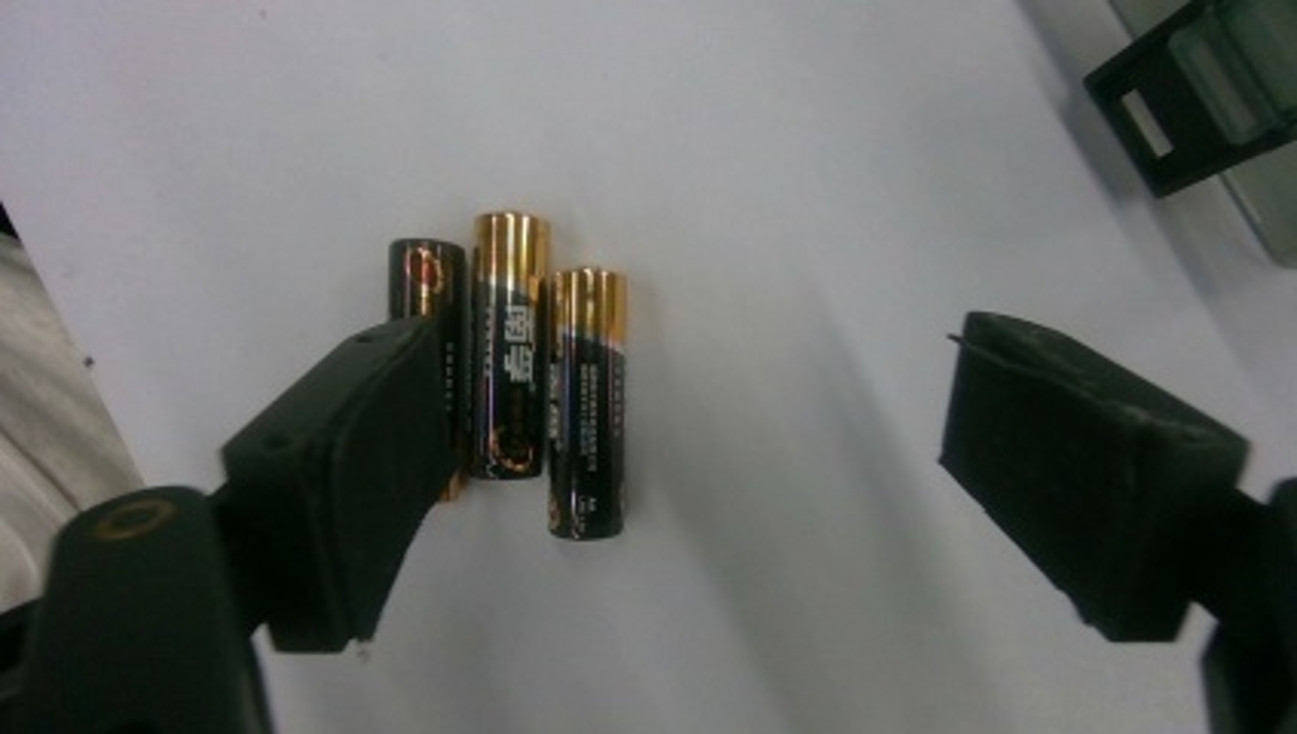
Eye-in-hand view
[request] To pick up the black-and-copper cylindrical battery at (588,289), how wide is it across in centimeters? Answer in JSON.
[reply] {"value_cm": 1.3}
[request] distance from camera to the black-and-copper cylindrical battery at (588,289) in centimeters? Answer in JSON.
[reply] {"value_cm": 12.1}
[request] Compute the real length of the black-and-copper cylindrical battery at (588,289). (in centimeters) Answer in JSON.
[reply] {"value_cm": 4.8}
